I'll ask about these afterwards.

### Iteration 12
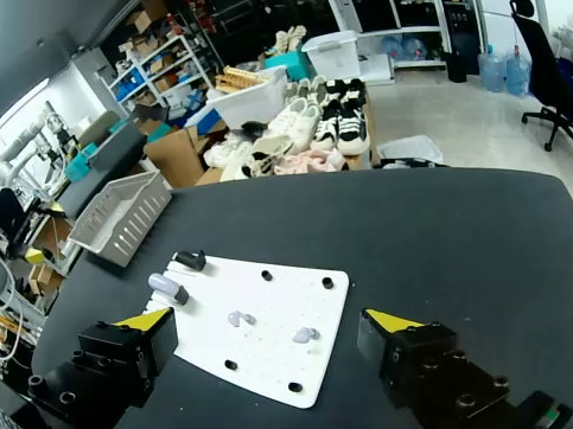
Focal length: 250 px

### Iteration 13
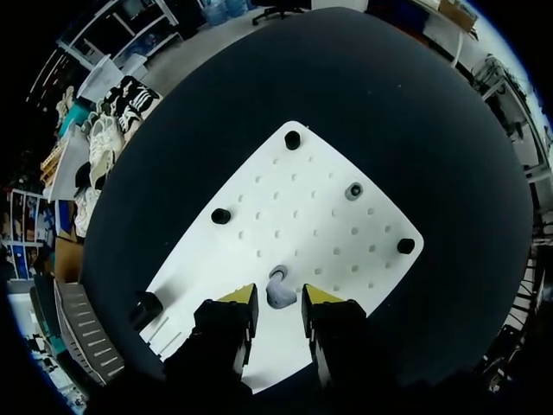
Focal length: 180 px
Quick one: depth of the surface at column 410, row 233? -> Depth: 4.7 in.
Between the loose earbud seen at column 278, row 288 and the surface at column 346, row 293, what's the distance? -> The distance is about 2.3 in.
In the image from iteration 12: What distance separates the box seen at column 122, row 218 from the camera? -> That's 17.5 in.
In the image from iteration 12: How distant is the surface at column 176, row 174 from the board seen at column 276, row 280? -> ~62.6 in
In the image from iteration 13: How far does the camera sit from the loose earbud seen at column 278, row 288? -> Approximately 4.0 in.
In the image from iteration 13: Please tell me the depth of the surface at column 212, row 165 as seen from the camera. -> It's about 6.1 in away.
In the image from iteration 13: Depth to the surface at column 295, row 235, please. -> It's about 5.2 in away.
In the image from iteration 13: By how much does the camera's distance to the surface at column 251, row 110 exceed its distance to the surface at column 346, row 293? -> It's 1.3 in deeper.
